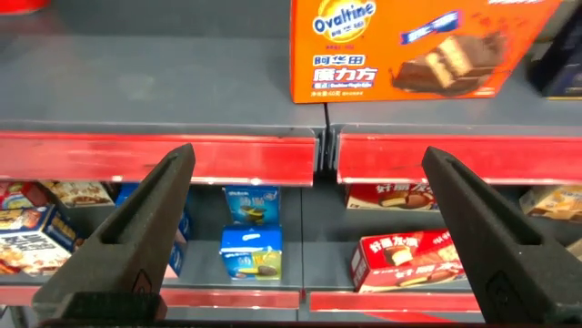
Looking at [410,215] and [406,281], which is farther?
[410,215]

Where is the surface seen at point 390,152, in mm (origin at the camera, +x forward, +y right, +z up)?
(236, 80, 9)

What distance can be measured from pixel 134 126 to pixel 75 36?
17.6 cm

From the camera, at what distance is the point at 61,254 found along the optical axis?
1.644ft

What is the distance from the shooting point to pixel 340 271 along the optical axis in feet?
1.842

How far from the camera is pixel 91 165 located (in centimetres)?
24.3

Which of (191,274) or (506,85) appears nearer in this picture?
(506,85)

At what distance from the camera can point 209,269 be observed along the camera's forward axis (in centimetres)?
56.4

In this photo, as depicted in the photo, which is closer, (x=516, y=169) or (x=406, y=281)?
(x=516, y=169)

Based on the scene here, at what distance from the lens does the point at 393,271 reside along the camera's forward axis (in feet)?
1.545

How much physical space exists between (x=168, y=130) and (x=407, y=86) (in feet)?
0.650

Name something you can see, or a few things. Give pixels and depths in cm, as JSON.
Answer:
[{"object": "orange box", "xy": [418, 46], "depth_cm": 21.7}]

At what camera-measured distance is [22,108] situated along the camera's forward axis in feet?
0.815

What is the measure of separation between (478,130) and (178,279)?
53.6cm

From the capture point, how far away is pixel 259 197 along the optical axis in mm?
544

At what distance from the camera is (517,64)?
0.952 feet

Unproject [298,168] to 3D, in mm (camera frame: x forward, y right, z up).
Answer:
(243, 8, -4)

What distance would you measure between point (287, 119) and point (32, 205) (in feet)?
2.028
